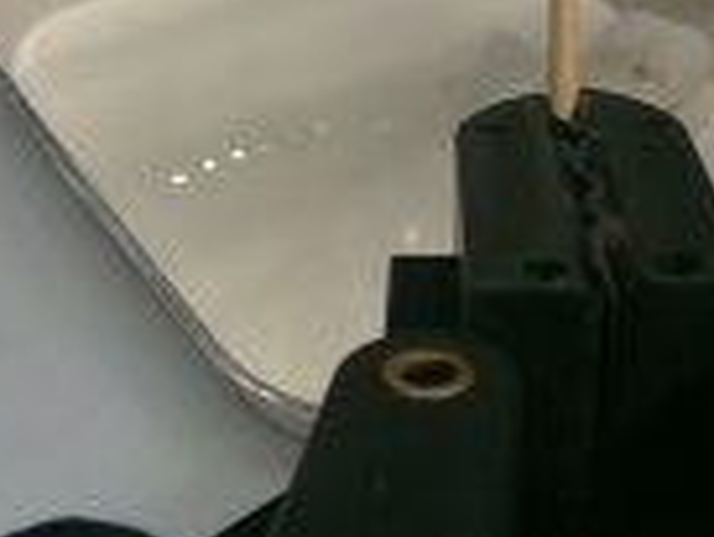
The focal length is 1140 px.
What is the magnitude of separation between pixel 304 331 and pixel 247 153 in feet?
0.156

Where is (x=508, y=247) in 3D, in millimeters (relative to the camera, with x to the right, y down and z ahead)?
(11, -2, 79)

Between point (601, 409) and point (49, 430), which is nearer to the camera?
point (601, 409)

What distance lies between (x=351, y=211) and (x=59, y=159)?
0.181 ft

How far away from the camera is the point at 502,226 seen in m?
0.080

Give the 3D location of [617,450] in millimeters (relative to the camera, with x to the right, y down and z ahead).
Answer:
(18, 12, 76)

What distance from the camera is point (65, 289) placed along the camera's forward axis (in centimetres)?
20.8

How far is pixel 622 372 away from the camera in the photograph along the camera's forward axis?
7.6cm

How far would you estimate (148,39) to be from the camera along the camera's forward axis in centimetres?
25.5

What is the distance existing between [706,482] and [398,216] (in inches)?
5.93

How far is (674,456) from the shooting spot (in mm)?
75

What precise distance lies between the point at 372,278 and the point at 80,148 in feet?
0.217

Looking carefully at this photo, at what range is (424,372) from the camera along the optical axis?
71 mm

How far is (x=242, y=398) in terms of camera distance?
0.194 metres

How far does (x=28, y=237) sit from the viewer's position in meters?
0.216

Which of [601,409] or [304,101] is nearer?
[601,409]

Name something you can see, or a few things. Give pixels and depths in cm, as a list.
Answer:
- small white marshmallow (664, 59): 23.8 cm
- white enamel tray (263, 91): 24.5 cm
